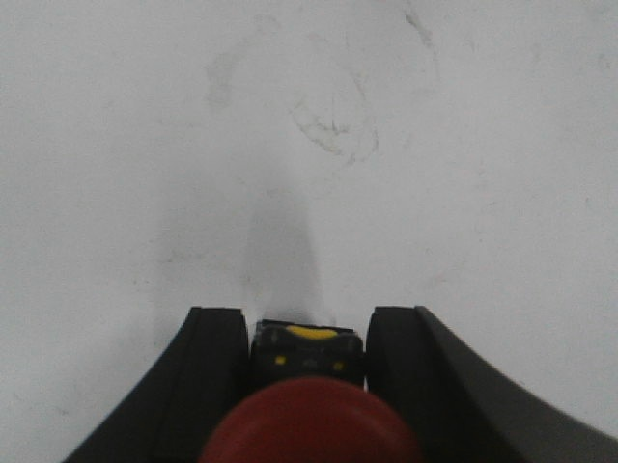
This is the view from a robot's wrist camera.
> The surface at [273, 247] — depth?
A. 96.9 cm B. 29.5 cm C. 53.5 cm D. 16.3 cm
D
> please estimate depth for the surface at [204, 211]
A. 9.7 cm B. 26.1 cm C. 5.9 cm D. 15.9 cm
D
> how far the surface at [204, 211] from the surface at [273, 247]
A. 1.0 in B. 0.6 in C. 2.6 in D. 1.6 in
A
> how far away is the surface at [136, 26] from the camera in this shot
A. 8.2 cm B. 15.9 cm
B
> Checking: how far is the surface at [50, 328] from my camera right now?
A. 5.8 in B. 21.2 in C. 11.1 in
A
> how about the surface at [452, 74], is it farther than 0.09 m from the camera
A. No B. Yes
B
